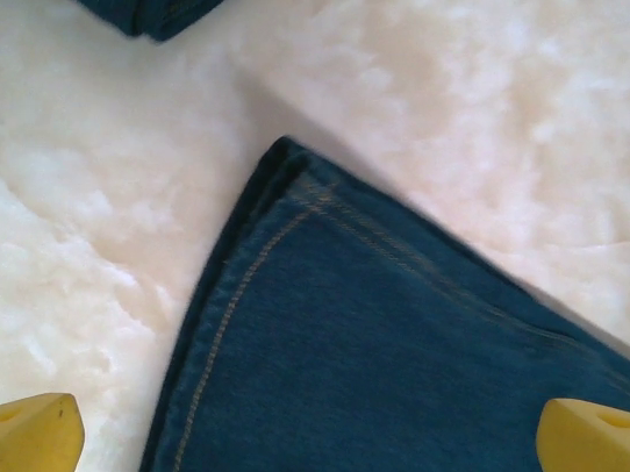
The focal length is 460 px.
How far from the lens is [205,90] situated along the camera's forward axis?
0.719ft

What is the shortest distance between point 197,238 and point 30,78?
0.314 feet

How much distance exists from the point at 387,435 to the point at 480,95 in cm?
21.2

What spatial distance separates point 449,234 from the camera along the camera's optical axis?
0.28 metres

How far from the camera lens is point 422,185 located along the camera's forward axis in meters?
0.27

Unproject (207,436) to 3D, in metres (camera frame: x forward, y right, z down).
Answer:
(0.209, -0.050, 0.094)

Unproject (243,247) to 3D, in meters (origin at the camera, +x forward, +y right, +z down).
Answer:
(0.222, -0.035, 0.006)

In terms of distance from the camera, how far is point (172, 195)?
0.21m

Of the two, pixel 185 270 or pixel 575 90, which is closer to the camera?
pixel 185 270

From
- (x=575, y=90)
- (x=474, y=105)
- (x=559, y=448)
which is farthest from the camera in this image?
(x=575, y=90)

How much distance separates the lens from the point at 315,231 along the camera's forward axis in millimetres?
237

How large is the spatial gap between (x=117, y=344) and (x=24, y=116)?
104mm

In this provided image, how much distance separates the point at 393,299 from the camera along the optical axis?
0.25m

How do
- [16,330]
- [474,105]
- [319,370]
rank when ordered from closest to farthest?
[16,330], [319,370], [474,105]

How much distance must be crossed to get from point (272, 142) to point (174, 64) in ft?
0.19

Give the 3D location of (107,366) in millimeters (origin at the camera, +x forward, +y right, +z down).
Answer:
(197, -92, 58)

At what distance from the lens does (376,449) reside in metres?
0.25

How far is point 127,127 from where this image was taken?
0.20 metres

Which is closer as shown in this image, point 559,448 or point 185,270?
point 559,448

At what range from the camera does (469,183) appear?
0.28 meters

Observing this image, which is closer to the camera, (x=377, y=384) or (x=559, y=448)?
(x=559, y=448)

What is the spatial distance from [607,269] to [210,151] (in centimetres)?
29.8
